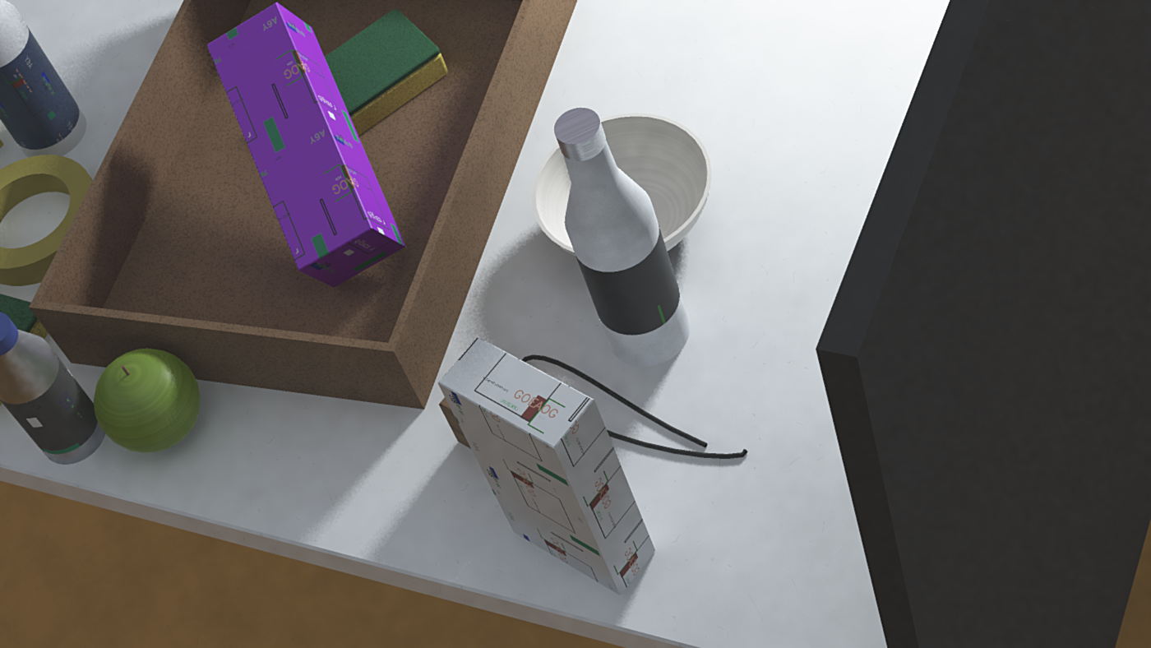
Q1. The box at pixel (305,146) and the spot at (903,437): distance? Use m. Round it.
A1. 0.6 m

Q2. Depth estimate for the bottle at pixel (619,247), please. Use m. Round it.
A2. 1.4 m

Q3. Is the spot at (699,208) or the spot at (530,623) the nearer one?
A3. the spot at (699,208)

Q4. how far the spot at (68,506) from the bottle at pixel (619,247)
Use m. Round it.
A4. 1.2 m

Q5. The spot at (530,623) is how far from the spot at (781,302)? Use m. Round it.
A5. 0.8 m

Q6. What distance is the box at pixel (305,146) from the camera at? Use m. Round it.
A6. 1.5 m

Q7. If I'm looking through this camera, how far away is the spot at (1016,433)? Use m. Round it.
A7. 1.3 m

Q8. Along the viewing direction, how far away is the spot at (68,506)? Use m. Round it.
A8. 2.4 m

